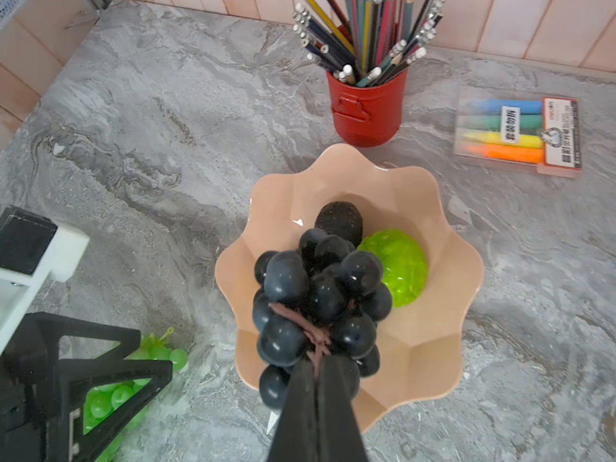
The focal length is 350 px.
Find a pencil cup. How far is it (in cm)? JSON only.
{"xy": [367, 111], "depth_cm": 38.4}
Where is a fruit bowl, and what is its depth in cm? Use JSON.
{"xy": [394, 197], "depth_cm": 38.4}
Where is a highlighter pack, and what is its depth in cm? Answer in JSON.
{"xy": [515, 130], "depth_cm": 41.2}
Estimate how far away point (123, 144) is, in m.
0.525
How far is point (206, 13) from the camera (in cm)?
61.6
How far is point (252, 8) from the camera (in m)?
0.599
